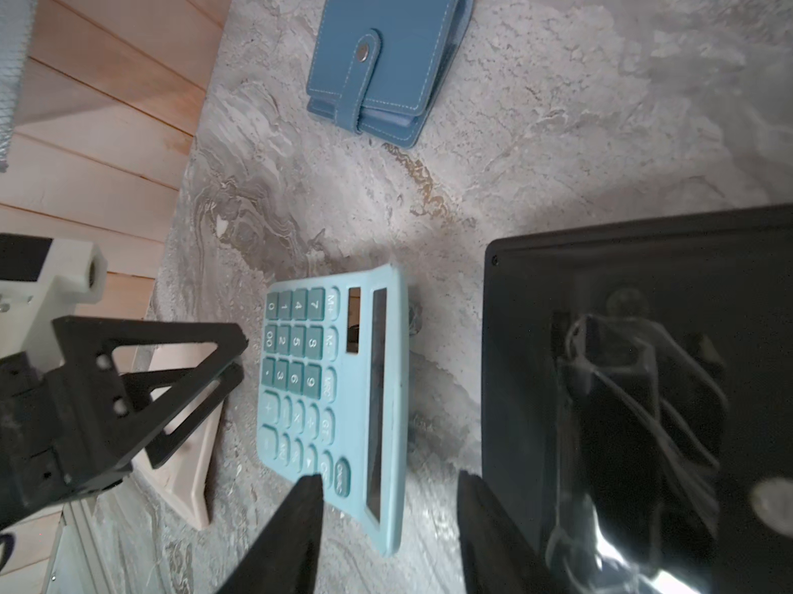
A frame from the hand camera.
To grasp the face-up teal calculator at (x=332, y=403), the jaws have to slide left.
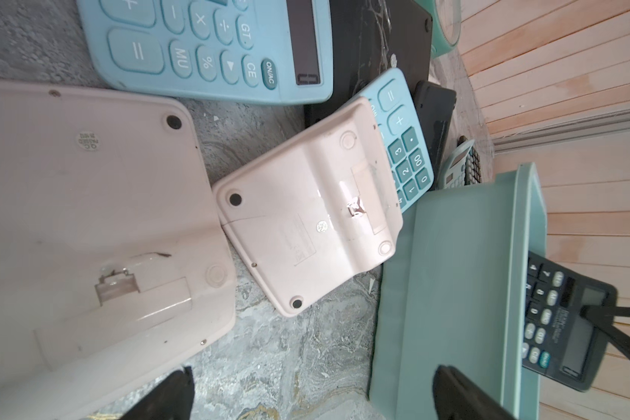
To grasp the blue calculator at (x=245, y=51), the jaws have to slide left.
